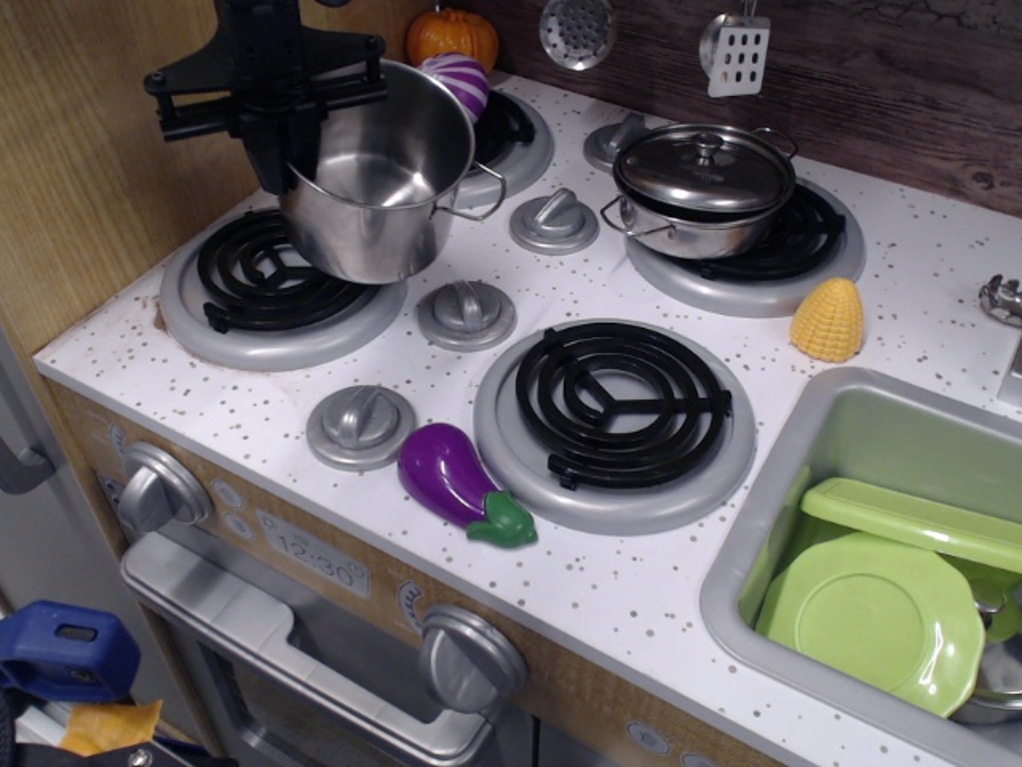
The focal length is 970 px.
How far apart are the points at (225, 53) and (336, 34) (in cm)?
4.8
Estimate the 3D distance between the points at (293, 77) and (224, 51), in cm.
3.4
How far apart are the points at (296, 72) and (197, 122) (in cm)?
5.0
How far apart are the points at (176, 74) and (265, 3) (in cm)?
6.1
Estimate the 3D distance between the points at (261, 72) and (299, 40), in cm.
2.1
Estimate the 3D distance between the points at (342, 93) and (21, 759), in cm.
29.5
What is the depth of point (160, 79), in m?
0.404
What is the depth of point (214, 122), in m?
0.423
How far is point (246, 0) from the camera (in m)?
0.367
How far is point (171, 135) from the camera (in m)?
0.421
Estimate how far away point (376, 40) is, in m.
0.426
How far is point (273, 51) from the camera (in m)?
0.398
